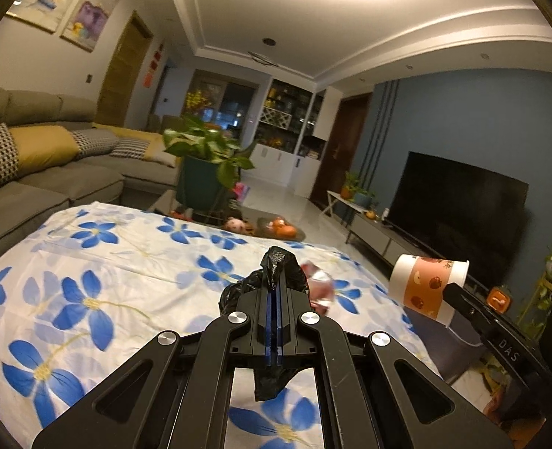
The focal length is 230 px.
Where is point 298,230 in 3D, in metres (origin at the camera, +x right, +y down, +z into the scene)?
(0.102, 0.026, 1.015)

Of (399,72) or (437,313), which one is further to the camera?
(399,72)

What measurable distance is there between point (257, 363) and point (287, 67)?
5172 millimetres

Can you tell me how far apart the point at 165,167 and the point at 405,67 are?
308.5 centimetres

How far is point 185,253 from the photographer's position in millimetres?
391

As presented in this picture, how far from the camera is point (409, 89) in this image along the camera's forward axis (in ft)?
7.330

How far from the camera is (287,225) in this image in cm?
100.3

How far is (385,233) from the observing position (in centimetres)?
203.7

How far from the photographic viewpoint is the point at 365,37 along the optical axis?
6.662 feet

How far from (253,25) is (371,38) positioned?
181.7 cm

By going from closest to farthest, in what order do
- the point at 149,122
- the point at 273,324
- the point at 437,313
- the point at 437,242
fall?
the point at 273,324
the point at 437,313
the point at 437,242
the point at 149,122

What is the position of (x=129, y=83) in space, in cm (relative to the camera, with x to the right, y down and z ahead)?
(-214.6, -205.4, 229.5)

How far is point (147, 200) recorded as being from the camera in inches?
55.64

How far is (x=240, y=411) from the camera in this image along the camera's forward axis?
0.160m

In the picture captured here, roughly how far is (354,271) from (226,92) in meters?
5.059

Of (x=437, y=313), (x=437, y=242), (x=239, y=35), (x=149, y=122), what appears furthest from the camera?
(x=149, y=122)

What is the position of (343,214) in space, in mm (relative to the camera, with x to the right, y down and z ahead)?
(1025, -153, 3333)

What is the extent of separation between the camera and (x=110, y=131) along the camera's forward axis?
5.416 feet

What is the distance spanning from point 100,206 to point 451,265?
639 millimetres

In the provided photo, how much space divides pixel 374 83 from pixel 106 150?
388.3 centimetres

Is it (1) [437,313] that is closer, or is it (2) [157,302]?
(1) [437,313]

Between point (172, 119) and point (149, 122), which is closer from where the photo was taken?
point (172, 119)

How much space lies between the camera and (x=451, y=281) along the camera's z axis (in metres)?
0.160
